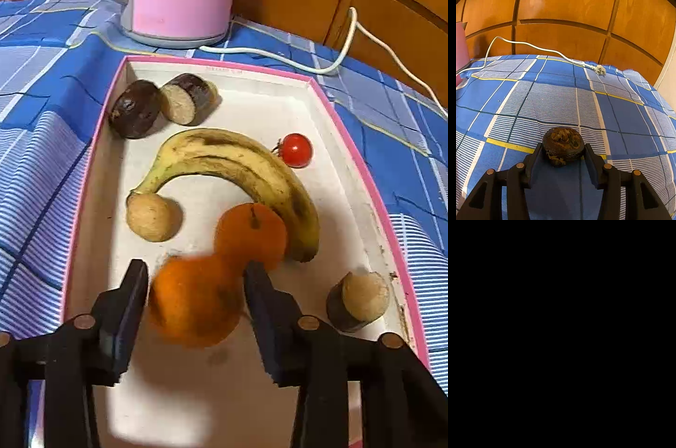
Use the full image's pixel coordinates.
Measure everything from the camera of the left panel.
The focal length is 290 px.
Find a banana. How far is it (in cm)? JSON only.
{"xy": [244, 169], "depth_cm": 18.0}
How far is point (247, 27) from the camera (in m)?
0.387
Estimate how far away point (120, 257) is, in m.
0.155
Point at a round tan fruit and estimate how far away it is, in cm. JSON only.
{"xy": [152, 217], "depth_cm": 15.0}
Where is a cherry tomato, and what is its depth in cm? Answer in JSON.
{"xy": [296, 150], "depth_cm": 20.4}
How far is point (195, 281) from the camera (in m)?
0.107
